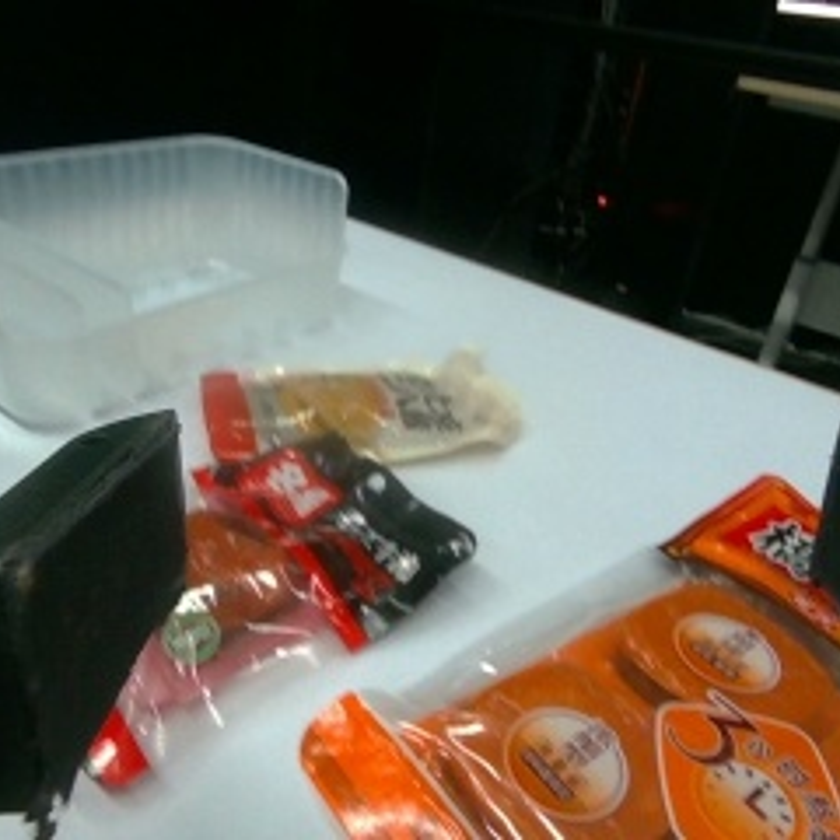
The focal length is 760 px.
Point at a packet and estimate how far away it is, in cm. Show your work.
Pixel: (411, 411)
Edges: (207, 425), (514, 399)
Apparent size = sqrt((514 - 207)^2 + (425 - 399)^2) = 308 px
True size: about 16.1 cm
Distance from the camera = focal length * true size / apparent size = 760 * 16.1 / 308 = 39.7 cm
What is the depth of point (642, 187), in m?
2.110
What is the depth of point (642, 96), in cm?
203.3
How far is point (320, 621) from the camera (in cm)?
26.9
